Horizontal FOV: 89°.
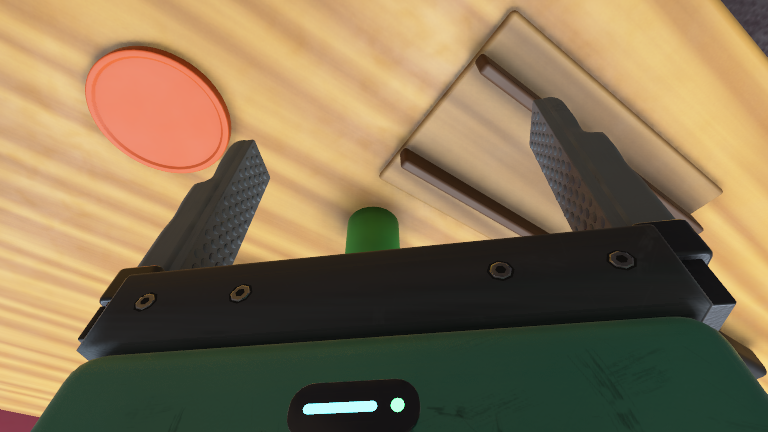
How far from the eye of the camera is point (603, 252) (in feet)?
0.233

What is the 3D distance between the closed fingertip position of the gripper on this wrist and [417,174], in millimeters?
188

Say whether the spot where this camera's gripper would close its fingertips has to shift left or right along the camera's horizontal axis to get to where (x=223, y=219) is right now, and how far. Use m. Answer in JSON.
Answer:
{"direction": "left", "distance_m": 0.057}

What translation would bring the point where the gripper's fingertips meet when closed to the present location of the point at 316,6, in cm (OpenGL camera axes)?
(-5.2, 12.3, -12.6)

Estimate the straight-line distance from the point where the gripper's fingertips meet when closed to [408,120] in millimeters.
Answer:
195

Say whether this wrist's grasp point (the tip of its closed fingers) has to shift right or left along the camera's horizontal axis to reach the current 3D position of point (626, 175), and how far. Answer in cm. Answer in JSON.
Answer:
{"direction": "right", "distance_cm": 6.2}

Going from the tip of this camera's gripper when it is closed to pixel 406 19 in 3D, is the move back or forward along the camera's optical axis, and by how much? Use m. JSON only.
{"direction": "forward", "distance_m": 0.133}

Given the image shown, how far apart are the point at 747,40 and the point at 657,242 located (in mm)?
361

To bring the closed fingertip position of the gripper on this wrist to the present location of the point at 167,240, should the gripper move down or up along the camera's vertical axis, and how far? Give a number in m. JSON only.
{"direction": "down", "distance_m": 0.038}

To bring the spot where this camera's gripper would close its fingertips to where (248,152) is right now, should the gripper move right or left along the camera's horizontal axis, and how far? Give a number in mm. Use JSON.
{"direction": "left", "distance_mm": 56}

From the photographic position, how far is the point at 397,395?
5.6 centimetres

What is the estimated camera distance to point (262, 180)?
6.54 inches

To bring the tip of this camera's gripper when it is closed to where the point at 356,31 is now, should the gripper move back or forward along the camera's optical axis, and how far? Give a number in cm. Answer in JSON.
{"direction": "forward", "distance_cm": 13.8}

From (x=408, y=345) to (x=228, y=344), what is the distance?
3.3 centimetres

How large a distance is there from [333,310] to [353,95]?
288 mm

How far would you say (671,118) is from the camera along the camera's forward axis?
1.146 ft

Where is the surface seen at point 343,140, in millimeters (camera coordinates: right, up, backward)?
(-37, 69, -361)

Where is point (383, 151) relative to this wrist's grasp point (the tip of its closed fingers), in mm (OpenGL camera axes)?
(-3, 30, -207)

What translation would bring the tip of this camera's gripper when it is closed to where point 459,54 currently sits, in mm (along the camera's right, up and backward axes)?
(57, 97, -150)

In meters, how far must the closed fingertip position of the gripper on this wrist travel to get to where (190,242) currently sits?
0.085
